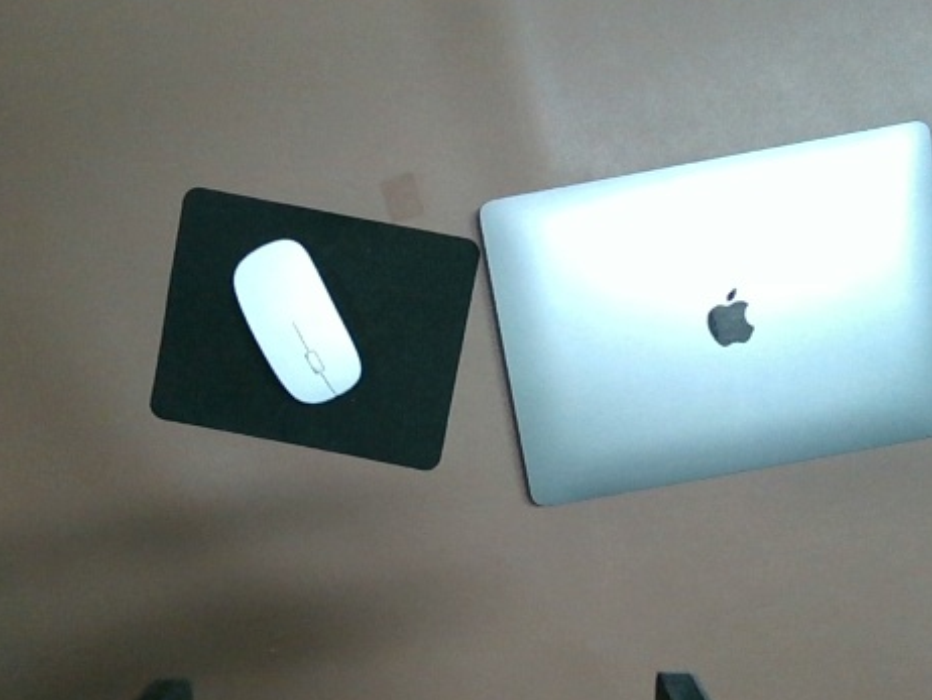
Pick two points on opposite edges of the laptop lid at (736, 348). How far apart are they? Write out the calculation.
Physical size ≈ 21.0 cm
Edges: (701, 161), (758, 466)
Size in pixels = sqrt((758 - 701)^2 + (466 - 161)^2) = 310 px
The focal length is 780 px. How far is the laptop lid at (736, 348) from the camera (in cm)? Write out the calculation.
Distance = focal length * physical size / size in pixels = 780 * 21.0 / 310 = 52.8 cm
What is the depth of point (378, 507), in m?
0.551
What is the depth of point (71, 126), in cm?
53.0
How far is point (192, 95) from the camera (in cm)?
52.6
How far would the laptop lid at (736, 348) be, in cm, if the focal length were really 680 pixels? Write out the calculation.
Distance = focal length * physical size / size in pixels = 680 * 21.0 / 310 = 46.1 cm
